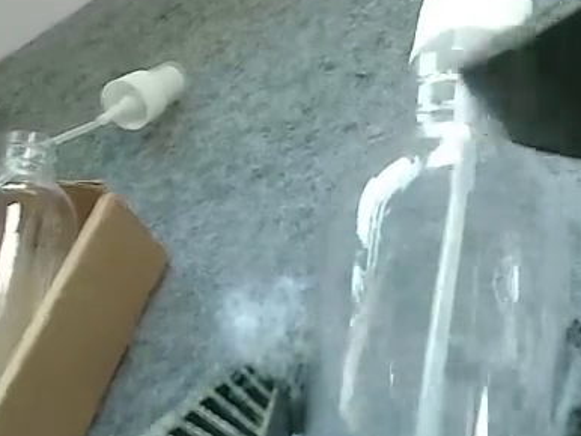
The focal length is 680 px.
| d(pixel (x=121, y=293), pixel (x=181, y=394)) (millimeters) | 41 |
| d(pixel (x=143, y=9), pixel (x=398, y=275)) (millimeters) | 345 |
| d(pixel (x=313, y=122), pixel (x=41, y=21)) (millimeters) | 226 |
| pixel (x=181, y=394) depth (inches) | 9.0 |
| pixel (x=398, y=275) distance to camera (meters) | 0.107 |
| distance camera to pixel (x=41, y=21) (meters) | 0.430 |
